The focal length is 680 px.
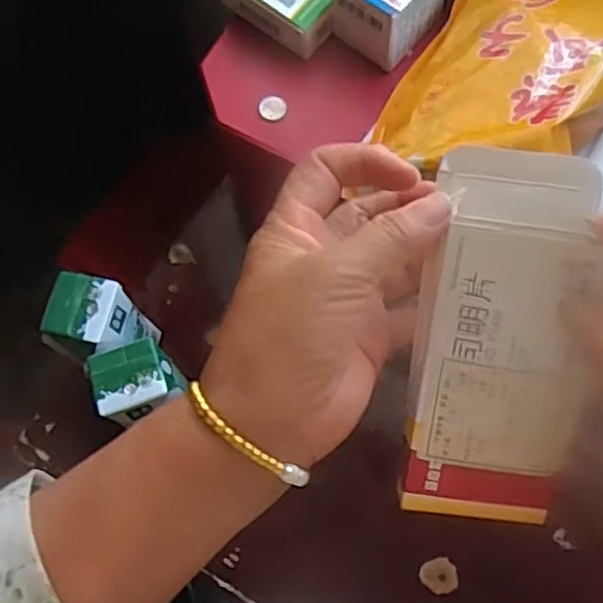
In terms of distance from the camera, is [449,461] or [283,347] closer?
[283,347]

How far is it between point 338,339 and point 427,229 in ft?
0.194

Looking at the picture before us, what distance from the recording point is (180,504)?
0.241 m

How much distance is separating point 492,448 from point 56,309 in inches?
12.25

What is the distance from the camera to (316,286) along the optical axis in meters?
0.238

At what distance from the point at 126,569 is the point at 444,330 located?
152 millimetres

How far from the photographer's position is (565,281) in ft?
0.862

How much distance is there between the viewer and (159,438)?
0.242 metres

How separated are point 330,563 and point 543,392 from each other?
0.914ft

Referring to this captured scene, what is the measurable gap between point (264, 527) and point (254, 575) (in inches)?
1.39

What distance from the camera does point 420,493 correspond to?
29.6cm

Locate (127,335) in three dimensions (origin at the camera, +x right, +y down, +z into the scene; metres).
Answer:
(-0.122, 0.025, 0.486)

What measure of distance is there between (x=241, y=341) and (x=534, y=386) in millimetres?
122

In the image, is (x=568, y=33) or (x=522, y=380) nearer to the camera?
(x=522, y=380)

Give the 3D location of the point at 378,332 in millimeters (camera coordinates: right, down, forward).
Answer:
(34, 14, 300)

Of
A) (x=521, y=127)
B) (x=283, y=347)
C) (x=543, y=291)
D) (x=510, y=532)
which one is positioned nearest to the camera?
(x=283, y=347)

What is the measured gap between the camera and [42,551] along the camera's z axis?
241 millimetres

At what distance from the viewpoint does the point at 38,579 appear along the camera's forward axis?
23.9cm

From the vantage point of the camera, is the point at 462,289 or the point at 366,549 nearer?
the point at 462,289

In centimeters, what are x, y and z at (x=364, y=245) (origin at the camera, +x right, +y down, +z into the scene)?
(2.4, -2.0, 25.4)

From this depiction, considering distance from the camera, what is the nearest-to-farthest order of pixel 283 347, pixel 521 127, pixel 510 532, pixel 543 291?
pixel 283 347, pixel 543 291, pixel 521 127, pixel 510 532

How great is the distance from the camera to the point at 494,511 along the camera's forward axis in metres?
0.295

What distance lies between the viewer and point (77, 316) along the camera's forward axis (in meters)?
0.466
